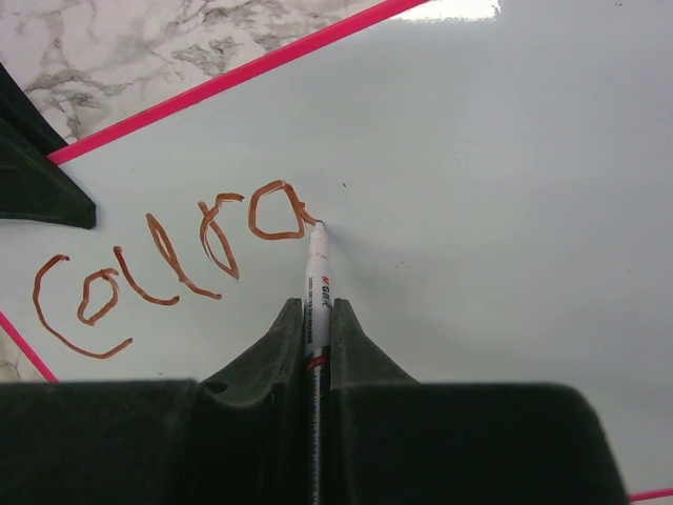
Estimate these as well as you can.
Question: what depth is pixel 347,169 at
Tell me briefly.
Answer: Pixel 347,169 is at a depth of 16.9cm.

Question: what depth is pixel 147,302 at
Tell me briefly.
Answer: Pixel 147,302 is at a depth of 20.7cm.

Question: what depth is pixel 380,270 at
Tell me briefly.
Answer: Pixel 380,270 is at a depth of 18.8cm.

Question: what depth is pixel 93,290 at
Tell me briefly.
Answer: Pixel 93,290 is at a depth of 20.6cm.

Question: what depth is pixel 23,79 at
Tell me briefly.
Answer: Pixel 23,79 is at a depth of 44.5cm.

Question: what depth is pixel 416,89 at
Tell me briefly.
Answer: Pixel 416,89 is at a depth of 15.4cm.

